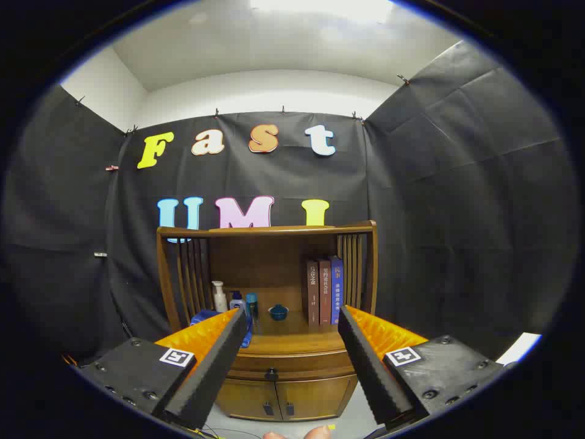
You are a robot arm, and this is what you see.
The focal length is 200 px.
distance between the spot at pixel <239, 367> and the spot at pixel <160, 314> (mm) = 1011
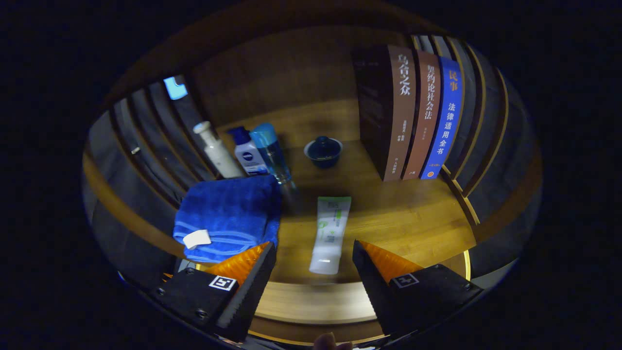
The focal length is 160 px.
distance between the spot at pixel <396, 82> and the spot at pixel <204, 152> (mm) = 416
